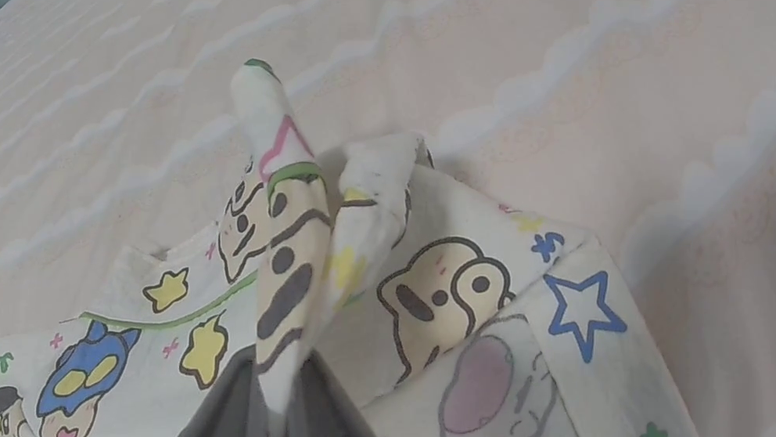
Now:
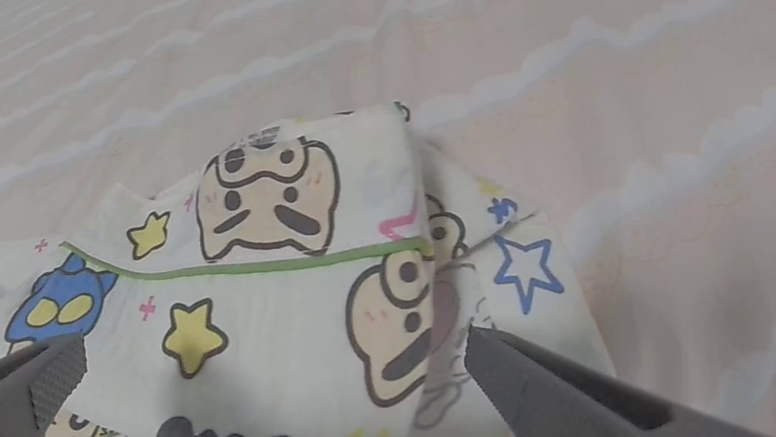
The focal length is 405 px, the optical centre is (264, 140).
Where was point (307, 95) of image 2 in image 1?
[312, 131]
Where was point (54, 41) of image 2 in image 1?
[43, 96]
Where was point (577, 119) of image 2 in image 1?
[615, 118]
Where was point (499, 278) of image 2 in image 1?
[555, 327]
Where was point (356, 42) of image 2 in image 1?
[356, 60]
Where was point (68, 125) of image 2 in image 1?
[68, 191]
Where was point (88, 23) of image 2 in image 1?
[74, 71]
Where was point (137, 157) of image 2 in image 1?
[142, 222]
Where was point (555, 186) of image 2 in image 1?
[602, 205]
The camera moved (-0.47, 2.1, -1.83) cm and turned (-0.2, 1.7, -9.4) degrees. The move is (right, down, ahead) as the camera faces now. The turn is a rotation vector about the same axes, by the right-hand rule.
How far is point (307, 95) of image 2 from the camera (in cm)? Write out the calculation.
In image 1: (312, 131)
Lens distortion: small
With the camera's turn undone = (312, 131) rotated by (0.2, -1.7, 9.4) degrees = (301, 137)
Parallax in y = 137 − 95 = 42 px
Pixels from centre = 137 − 140 = -3 px
Depth = (focal length × move down − pixels from centre × move ahead) / parallax = (405 × 2.1 − (-3) × (-1.83)) / 42 = (850.5 − 5.49) / 42 = 845.01 / 42 = 20.1 cm
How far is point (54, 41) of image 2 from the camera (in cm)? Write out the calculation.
In image 1: (43, 96)
Lens distortion: too large to triangulate
Depth ≈ 40.4 cm
